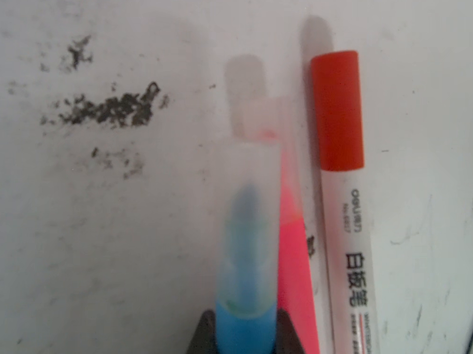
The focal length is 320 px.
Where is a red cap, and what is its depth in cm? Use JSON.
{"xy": [338, 110], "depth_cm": 10.8}
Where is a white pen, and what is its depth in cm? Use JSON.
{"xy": [351, 257], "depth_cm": 11.1}
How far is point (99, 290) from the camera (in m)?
0.082
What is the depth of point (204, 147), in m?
0.095
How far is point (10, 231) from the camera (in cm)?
7.2
